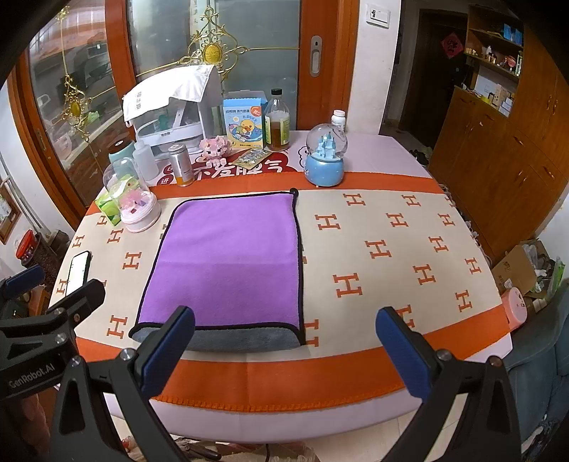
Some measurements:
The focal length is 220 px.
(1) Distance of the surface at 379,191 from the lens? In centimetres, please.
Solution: The surface at 379,191 sits about 52.8 cm away.
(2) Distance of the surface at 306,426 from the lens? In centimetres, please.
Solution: The surface at 306,426 sits about 22.5 cm away.
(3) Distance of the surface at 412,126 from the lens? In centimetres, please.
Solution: The surface at 412,126 sits about 250.4 cm away.
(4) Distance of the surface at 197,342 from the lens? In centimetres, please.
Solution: The surface at 197,342 sits about 28.7 cm away.
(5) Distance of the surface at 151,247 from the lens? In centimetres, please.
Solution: The surface at 151,247 sits about 41.2 cm away.
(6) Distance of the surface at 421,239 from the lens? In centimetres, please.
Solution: The surface at 421,239 sits about 43.2 cm away.
